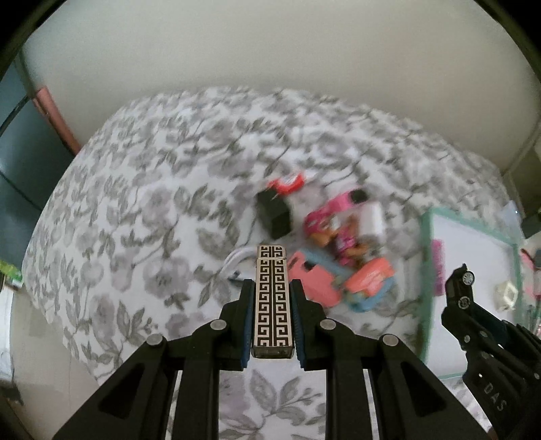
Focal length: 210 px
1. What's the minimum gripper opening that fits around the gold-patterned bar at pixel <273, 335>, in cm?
Approx. 1.6 centimeters
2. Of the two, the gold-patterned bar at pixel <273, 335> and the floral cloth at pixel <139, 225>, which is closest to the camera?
The gold-patterned bar
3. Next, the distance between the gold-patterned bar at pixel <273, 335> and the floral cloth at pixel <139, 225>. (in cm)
Approx. 29.2 centimeters
